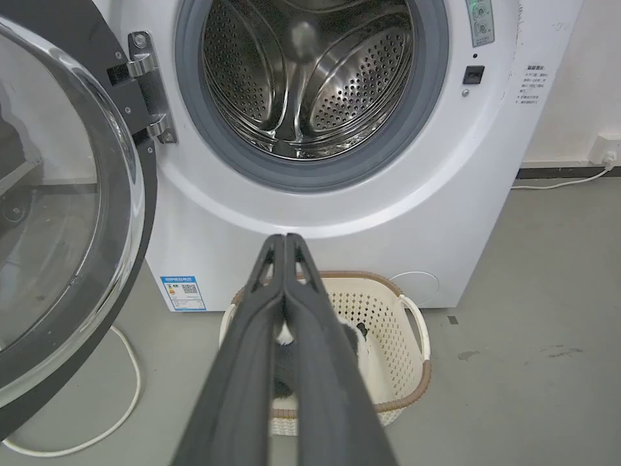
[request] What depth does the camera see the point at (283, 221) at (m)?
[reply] 0.533 metres from the camera.
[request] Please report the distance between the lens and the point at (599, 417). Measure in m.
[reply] Looks like 0.535 metres.
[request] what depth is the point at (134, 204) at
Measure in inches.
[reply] I'd estimate 11.5 inches.
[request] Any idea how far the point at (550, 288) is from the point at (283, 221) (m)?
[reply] Just about 0.660 metres.
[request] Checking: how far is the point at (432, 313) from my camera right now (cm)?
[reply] Looks like 70.5 centimetres.
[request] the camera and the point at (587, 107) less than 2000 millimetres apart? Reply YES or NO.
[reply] YES
